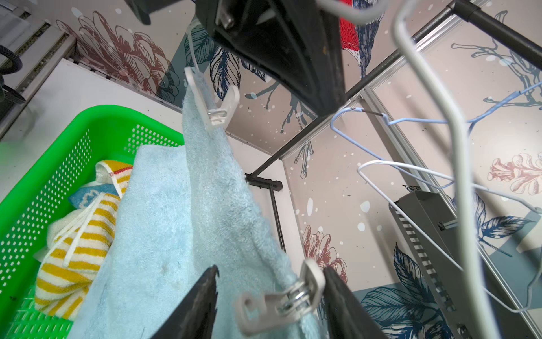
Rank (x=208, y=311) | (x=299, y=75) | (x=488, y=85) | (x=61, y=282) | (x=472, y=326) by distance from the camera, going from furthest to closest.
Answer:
(x=488, y=85) → (x=472, y=326) → (x=61, y=282) → (x=299, y=75) → (x=208, y=311)

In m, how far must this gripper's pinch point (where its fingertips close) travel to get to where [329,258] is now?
0.63

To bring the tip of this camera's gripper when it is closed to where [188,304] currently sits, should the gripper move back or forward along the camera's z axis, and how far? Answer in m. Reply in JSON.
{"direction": "back", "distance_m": 0.025}

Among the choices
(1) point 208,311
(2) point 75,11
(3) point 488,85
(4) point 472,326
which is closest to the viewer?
(1) point 208,311

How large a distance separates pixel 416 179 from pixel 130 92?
2.488ft

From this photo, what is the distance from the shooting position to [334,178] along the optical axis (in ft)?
2.32

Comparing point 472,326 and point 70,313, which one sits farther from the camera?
point 472,326

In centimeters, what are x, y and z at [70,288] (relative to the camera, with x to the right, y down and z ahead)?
(-24.3, 13.8, 23.2)

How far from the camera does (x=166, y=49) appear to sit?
0.50 metres

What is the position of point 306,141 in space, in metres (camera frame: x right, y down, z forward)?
(0.162, -0.108, 0.836)

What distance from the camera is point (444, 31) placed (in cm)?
55.2

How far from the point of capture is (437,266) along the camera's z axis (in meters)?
0.33

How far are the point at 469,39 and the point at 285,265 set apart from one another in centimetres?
77.0

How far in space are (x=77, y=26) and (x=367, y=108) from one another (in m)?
0.83

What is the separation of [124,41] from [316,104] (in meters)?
0.59

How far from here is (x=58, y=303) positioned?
23.9 cm

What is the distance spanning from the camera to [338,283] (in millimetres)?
80

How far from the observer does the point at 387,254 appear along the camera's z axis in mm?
533

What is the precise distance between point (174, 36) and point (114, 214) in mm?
428

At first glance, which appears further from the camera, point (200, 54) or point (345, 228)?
point (345, 228)

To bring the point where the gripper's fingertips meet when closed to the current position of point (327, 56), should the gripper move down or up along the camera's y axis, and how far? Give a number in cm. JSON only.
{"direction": "up", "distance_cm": 9.6}

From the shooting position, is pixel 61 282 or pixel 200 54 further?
pixel 200 54

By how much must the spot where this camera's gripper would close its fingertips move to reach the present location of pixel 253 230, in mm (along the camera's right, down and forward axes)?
(-12, -9, 38)

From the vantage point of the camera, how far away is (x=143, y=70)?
52.8 cm

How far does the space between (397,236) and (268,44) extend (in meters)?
0.60

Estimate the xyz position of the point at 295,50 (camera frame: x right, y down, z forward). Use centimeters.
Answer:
(1.2, -4.9, 8.6)

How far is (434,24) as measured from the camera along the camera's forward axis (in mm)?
337
